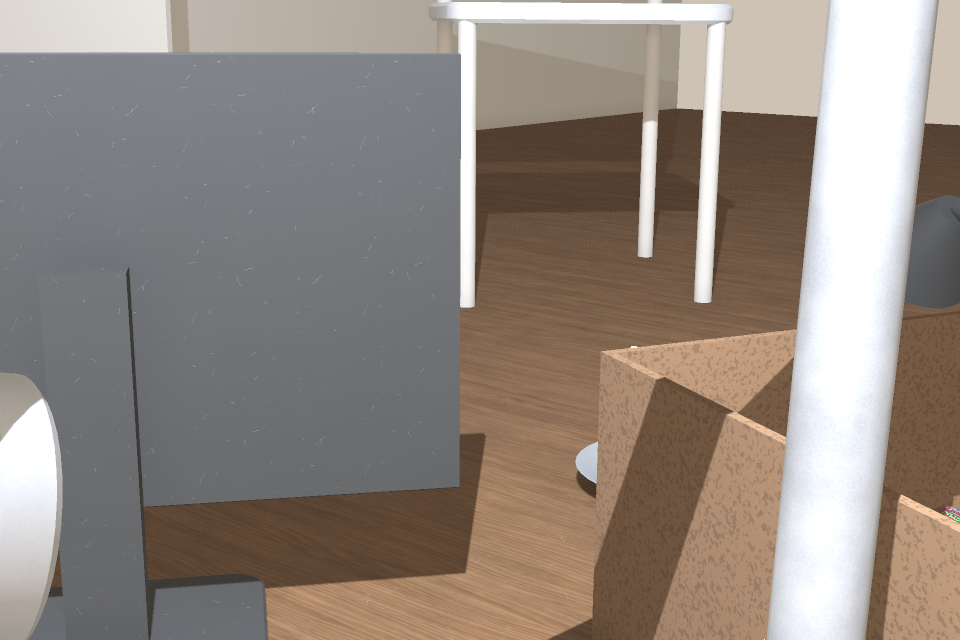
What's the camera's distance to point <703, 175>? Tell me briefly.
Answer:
76.7 in from the camera.
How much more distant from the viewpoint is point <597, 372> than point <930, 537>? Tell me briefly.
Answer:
40.1 in behind.
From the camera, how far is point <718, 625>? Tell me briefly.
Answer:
Estimated at 30.0 in.
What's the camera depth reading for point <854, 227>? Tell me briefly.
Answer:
About 19.7 in.
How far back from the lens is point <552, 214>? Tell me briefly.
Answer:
Looks like 112.1 in.
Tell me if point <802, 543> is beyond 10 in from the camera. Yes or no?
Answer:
yes
